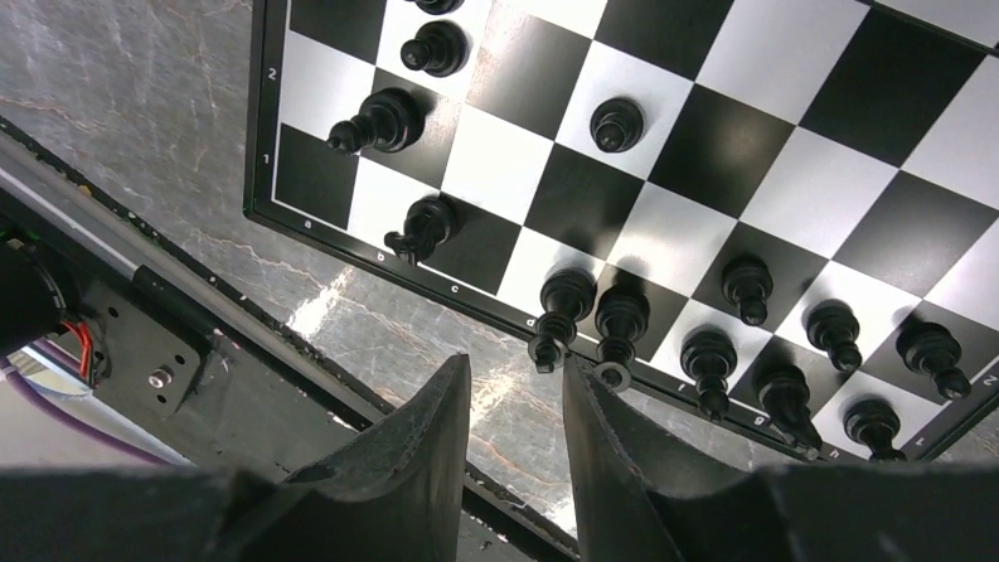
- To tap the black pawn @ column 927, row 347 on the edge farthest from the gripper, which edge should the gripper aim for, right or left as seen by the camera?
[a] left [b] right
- [b] right
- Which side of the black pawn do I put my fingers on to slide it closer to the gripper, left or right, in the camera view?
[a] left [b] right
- [b] right
